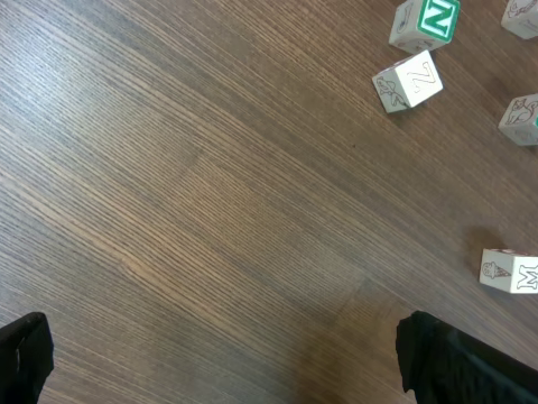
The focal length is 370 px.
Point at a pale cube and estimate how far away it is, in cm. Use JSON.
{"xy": [512, 269], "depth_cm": 28.4}
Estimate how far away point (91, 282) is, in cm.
24.6
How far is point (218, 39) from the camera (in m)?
0.251
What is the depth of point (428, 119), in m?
0.289
